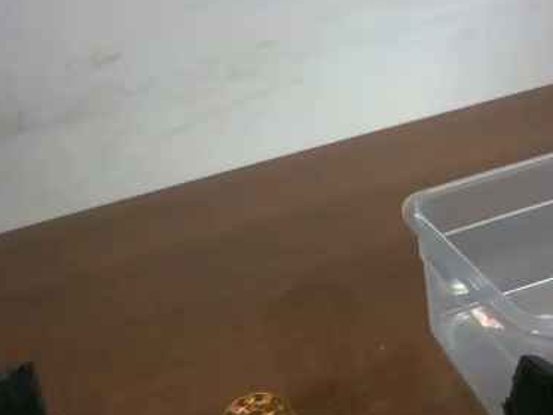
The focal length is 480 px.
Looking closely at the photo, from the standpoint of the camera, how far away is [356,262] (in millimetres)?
409

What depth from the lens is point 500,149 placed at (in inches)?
21.20

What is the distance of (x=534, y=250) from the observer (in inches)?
12.90

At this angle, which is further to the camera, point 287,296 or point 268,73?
point 268,73

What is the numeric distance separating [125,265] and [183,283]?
80 millimetres

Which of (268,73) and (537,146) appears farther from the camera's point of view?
(268,73)

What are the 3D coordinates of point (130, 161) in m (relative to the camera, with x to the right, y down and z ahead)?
(-0.180, -0.057, 0.597)

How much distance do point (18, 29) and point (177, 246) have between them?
28.7 centimetres

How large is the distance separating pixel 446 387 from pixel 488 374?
0.092ft

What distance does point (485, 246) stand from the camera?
315mm

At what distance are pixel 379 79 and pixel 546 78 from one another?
253mm

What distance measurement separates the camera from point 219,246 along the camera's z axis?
47.6 cm

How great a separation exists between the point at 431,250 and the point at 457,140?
356 millimetres

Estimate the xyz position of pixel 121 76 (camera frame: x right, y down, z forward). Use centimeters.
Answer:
(-17.8, -14.9, 55.5)

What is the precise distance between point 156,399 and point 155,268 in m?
0.162

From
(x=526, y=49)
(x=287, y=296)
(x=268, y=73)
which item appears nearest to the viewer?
(x=287, y=296)

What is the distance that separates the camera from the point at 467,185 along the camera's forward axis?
0.963ft

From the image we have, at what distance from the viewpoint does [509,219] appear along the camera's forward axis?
311 millimetres

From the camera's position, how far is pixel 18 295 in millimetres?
468

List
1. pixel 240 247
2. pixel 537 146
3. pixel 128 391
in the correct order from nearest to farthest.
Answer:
1. pixel 128 391
2. pixel 240 247
3. pixel 537 146

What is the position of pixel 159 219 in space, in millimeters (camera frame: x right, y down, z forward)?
(-132, 14, 548)

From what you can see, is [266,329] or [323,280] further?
[323,280]

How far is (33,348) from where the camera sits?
1.290 feet
